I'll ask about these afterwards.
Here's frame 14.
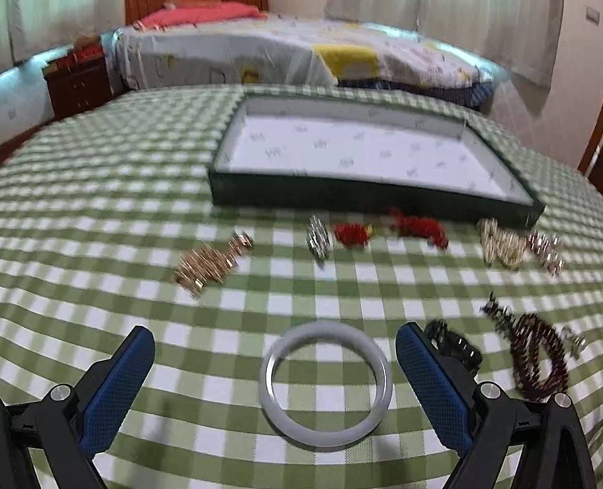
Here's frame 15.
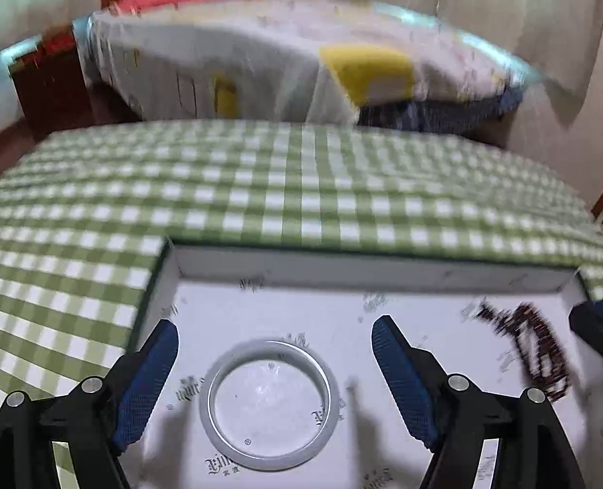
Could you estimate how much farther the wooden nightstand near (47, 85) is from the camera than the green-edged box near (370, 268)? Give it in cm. 90.1
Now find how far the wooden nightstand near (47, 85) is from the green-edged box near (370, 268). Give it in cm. 199.7
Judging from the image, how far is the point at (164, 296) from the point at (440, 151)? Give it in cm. 36.1
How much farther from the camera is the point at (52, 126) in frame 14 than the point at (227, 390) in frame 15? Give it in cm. 24.2
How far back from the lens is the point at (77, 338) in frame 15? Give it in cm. 14.1
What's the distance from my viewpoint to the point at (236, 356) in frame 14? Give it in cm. 15.1
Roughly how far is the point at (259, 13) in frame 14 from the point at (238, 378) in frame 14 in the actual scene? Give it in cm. 250.8
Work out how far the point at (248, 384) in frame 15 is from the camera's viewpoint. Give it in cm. 14.2
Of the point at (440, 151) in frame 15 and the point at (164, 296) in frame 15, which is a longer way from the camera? point at (440, 151) in frame 15
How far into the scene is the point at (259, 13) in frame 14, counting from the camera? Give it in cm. 180.1
